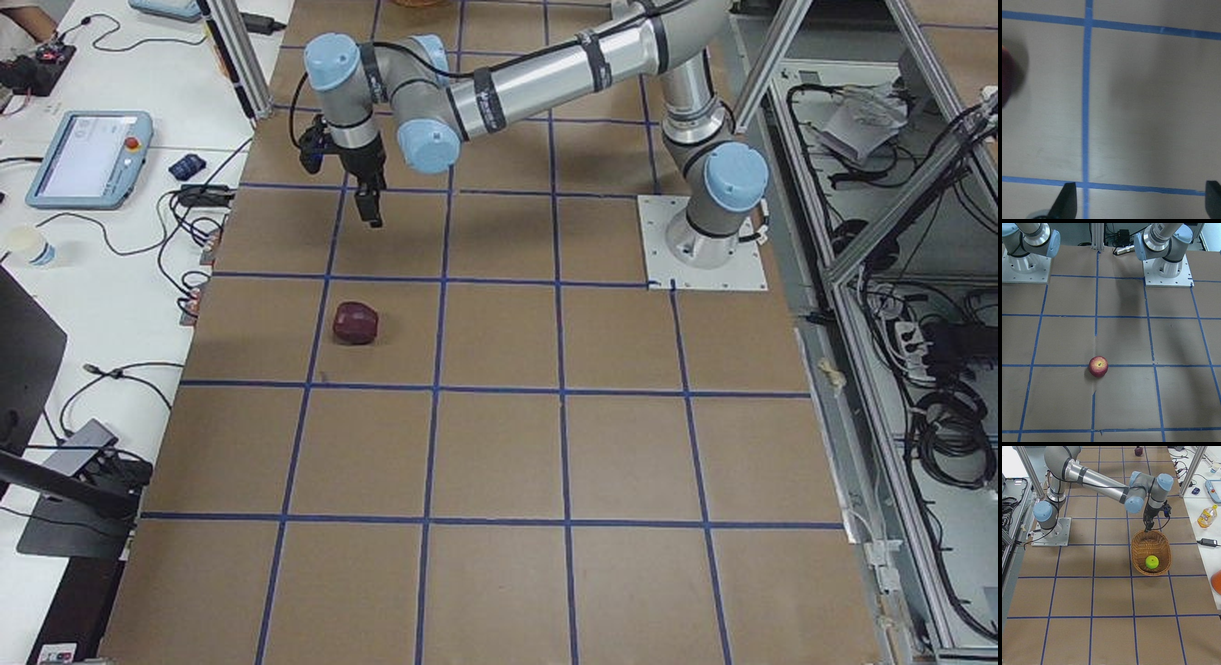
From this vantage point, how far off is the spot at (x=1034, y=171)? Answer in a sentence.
Along the camera's viewing axis, the spot at (x=1034, y=171) is 33.5 centimetres out.
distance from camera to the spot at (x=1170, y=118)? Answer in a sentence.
Relative to the camera, the spot at (x=1170, y=118) sits at a depth of 30.8 centimetres.
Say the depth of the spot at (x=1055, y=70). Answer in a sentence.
Along the camera's viewing axis, the spot at (x=1055, y=70) is 29.9 centimetres out.
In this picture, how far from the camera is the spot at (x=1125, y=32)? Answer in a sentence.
In this image, the depth of the spot at (x=1125, y=32) is roughly 28.4 centimetres.
